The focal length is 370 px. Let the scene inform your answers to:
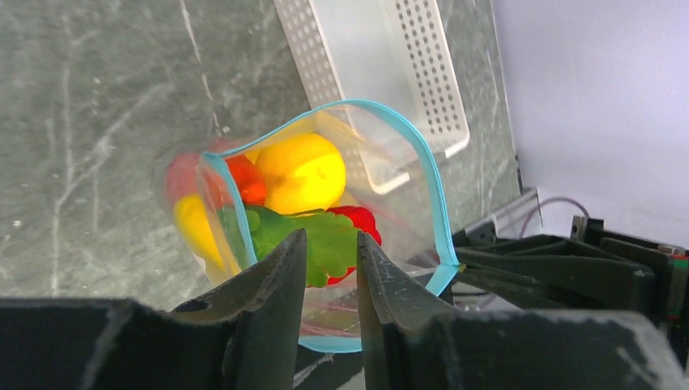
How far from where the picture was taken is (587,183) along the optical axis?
2.421ft

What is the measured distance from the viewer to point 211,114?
411 mm

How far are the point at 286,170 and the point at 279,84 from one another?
19.9 centimetres

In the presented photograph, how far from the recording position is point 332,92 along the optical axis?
0.428m

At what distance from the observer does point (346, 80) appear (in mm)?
516

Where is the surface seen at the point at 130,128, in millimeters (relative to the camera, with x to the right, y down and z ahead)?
(-212, -66, 365)

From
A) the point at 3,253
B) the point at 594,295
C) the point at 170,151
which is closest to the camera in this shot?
the point at 594,295

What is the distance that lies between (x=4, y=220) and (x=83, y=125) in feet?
0.335

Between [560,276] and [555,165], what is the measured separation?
66.8cm

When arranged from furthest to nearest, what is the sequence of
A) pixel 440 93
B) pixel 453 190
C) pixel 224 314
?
1. pixel 453 190
2. pixel 440 93
3. pixel 224 314

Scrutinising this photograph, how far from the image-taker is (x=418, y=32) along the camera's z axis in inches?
21.14

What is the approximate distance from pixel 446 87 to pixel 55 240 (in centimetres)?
50.3

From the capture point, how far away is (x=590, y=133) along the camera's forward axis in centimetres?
70.5

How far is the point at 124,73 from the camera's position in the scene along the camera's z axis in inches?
14.24

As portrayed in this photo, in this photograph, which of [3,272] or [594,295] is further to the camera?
[3,272]

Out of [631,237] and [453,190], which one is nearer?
[631,237]

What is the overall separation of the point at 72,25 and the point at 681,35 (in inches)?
31.93

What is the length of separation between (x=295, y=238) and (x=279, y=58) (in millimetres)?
382

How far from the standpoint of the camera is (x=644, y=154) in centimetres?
64.8

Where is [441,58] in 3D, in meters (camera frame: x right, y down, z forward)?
(0.140, -0.196, 0.528)

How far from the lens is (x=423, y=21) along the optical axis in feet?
1.718

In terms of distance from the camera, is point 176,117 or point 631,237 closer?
point 631,237

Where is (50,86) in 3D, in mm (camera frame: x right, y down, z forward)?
(-263, -97, 329)
